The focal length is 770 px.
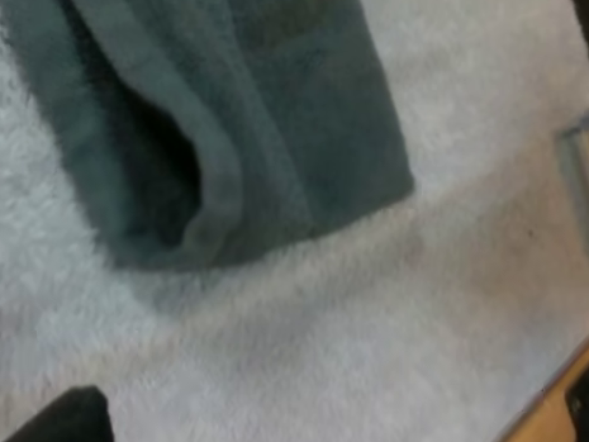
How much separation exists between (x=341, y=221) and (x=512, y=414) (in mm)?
163

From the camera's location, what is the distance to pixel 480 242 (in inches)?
16.53

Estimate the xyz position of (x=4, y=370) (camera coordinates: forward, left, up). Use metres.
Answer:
(0.235, 0.087, -0.045)

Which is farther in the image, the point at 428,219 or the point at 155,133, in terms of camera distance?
the point at 428,219

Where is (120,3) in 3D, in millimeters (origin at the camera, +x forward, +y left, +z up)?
(259, 57, 72)

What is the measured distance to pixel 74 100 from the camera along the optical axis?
26.1cm

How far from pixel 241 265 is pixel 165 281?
36 mm

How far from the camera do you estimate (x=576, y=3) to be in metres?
1.091

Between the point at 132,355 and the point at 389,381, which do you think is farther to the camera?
the point at 389,381

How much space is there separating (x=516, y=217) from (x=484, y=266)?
49mm

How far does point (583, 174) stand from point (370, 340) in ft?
0.777

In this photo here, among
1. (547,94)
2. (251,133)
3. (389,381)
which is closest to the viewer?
(251,133)

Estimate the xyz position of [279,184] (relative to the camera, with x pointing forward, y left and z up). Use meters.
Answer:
(0.296, 0.006, 0.014)

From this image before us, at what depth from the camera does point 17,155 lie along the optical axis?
9.88 inches

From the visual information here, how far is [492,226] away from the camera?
431mm

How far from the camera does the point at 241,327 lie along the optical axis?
29.8cm

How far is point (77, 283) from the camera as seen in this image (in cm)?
25.6

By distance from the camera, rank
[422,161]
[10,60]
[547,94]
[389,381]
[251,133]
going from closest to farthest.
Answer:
[10,60] < [251,133] < [389,381] < [422,161] < [547,94]

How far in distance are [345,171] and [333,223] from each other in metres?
0.023

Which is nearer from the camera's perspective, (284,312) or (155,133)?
(155,133)

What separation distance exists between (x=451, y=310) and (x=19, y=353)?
224 millimetres

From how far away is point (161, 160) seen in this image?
10.66 inches

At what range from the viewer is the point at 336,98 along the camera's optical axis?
0.328 m
